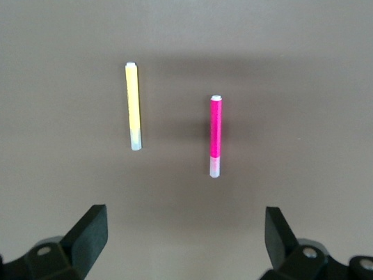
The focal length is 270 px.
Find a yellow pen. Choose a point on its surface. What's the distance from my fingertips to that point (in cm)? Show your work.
Where the fingertips would meet: pixel (188, 211), depth ≈ 16.4 cm
Yellow pen: pixel (134, 106), depth ≈ 39.2 cm
Forward = object depth - fingertip depth = 39.2 - 16.4 = 22.8 cm
Right of the fingertips ≈ -9.5 cm
Down from the fingertips ≈ -7.0 cm
Straight-line distance = √(forward² + right² + down²) = √(22.8² + (-9.5)² + (-7.0)²) = 25.7 cm
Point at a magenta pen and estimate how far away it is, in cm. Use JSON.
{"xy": [215, 136], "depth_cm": 40.7}
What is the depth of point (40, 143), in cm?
41.7
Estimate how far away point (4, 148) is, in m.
0.418
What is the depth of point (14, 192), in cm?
44.3
